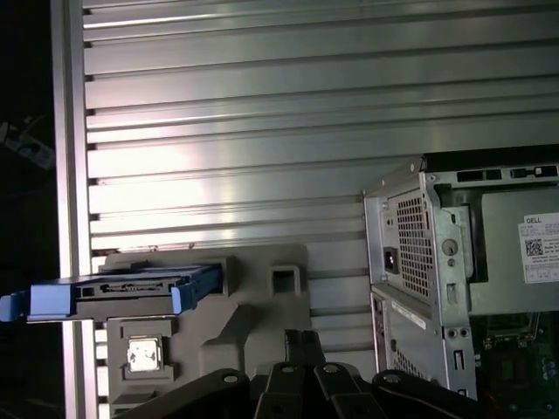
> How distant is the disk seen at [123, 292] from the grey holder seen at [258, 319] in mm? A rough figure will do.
I get 175 millimeters.
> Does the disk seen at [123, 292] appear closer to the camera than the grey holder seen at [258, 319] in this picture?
Yes.
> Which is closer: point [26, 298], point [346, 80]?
Point [26, 298], it seems.
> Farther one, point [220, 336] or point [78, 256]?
That's point [78, 256].
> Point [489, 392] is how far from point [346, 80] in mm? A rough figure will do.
Looks like 357 millimeters.
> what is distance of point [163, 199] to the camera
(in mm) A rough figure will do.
381 millimeters.
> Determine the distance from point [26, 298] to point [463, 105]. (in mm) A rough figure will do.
About 437 millimeters.
